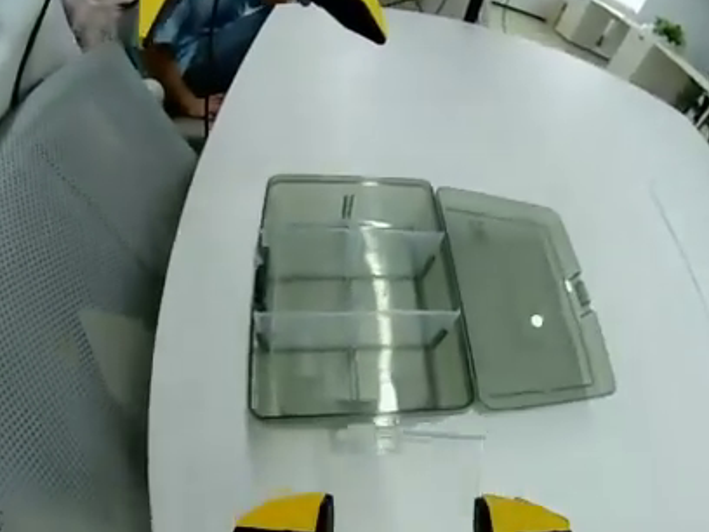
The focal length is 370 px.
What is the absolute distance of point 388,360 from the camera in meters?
0.23

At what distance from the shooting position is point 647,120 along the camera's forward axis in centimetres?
57.3

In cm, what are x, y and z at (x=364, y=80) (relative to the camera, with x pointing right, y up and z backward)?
(0.5, 23.6, -42.5)

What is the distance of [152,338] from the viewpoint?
241mm

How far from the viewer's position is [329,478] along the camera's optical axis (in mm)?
184

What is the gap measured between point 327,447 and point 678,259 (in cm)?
45.6

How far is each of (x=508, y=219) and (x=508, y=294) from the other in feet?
0.23

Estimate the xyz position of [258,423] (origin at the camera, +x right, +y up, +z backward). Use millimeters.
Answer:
(-60, -90, -199)

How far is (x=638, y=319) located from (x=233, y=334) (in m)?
0.35

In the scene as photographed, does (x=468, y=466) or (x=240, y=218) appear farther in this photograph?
(x=240, y=218)

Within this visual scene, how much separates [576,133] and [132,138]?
0.53 m

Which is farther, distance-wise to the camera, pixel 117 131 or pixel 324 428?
pixel 117 131

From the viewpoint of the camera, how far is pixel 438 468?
0.19 m

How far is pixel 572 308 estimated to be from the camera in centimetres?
23.8

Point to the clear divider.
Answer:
(404, 435)

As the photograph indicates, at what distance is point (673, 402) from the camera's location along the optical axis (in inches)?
8.75

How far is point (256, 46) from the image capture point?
479 mm

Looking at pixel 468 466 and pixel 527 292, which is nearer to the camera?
pixel 468 466
